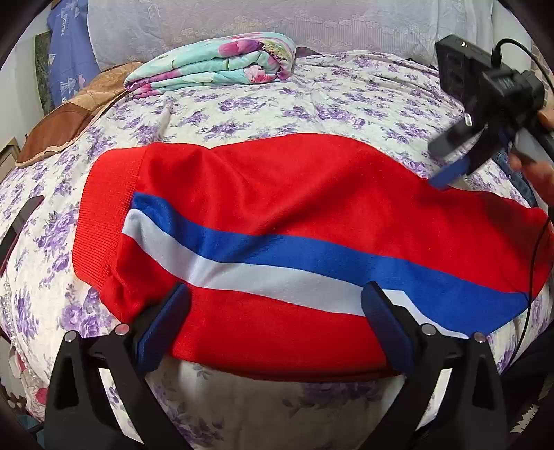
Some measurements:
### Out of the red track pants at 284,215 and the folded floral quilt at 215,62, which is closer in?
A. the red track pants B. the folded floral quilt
A

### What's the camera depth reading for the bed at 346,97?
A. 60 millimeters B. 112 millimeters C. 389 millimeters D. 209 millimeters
C

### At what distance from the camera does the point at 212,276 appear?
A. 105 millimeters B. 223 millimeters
A

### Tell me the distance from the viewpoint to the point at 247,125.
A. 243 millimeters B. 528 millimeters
A

